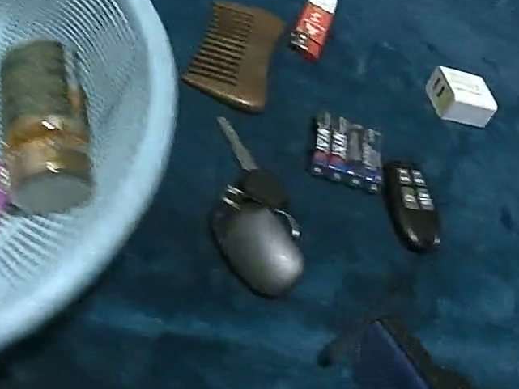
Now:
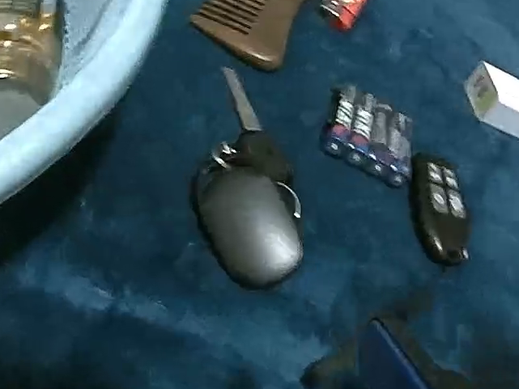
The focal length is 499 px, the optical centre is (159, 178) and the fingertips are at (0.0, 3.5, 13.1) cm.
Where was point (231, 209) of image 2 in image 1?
[244, 239]
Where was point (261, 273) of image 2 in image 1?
[276, 285]
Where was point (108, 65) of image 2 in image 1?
[148, 161]
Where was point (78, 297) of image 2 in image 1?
[139, 326]
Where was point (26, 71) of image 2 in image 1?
[72, 162]
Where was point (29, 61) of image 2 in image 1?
[73, 153]
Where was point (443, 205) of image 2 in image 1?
[414, 203]
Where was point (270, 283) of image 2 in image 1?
[283, 292]
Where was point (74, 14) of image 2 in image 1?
[94, 95]
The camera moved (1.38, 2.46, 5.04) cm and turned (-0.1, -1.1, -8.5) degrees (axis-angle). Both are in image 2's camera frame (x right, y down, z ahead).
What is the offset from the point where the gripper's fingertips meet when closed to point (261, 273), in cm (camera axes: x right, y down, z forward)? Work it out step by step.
In image 1: (276, 285)
Lens distortion: too large to triangulate
Estimated depth ≈ 18.4 cm
Right of the camera ≈ 3.9 cm
Down from the camera ≈ 3.6 cm
From the fingertips = (right, down, depth) − fingertips = (3.9, 3.6, 18.4) − (0.0, 3.5, 13.1) = (3.9, 0.1, 5.3) cm
Would closing now pinch that exact spot? no
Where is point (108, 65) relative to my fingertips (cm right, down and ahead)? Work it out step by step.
In image 1: (148, 161)
Lens distortion: small
With the camera's turn undone = (148, 161) rotated by (0.1, 1.1, 8.5) degrees = (160, 159)
Shift in y = 159 − 65 = 94 px
Pixels from centre = 159 − 178 = -19 px
Depth = (focal length × move down − pixels from centre × move ahead) / shift = (499 × 2.46 − (-19) × 5.04) / 94 = (1227.54 − (-95.76)) / 94 = 1323.3 / 94 = 14.1 cm
Right of the camera = (x − centre x) × depth / focal length = (108 − 159) × 14.1 / 499 = -1.4 cm
Down from the camera = (y − centre y) × depth / focal length = (65 − 178) × 14.1 / 499 = -3.2 cm
From the fingertips = (right, down, depth) − fingertips = (-1.4, -3.2, 14.1) − (0.0, 3.5, 13.1) = (-1.4, -6.7, 1.0) cm
Would closing now pinch that exact spot? no
